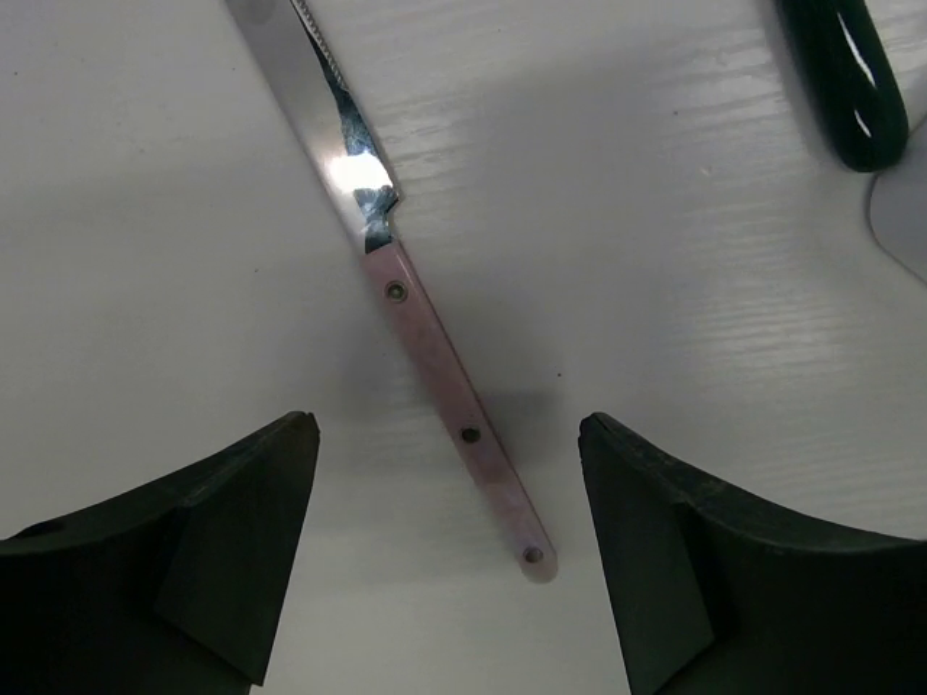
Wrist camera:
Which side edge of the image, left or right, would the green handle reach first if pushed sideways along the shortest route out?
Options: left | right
right
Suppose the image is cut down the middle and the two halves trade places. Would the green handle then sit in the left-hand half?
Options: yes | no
yes
